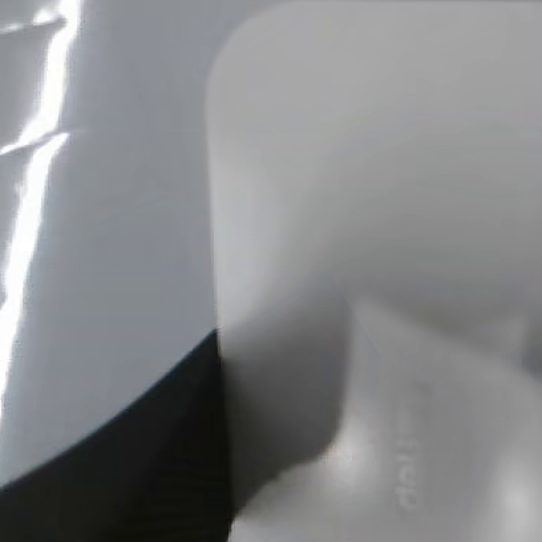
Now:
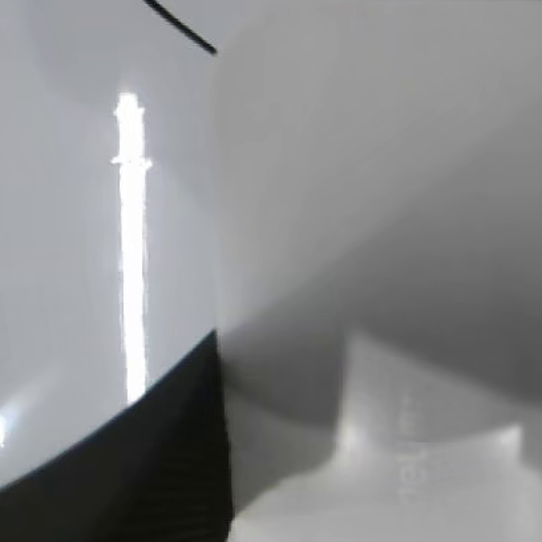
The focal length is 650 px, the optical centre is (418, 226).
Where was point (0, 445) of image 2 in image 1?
out of view
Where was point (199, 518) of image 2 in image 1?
on the gripper
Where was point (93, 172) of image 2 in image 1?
out of view
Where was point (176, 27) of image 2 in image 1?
out of view
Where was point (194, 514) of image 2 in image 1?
on the gripper
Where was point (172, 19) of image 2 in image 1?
out of view
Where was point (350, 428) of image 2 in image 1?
moved
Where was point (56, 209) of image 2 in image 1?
out of view
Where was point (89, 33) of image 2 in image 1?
out of view
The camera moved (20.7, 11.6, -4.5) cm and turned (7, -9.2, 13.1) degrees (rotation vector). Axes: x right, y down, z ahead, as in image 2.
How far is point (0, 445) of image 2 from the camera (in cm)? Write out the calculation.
In image 1: out of view, so can't triangulate
Estimated depth ≈ 19.6 cm
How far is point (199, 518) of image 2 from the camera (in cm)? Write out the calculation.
In image 1: it moves with the camera, so can't triangulate
Estimated depth ≈ 9.1 cm
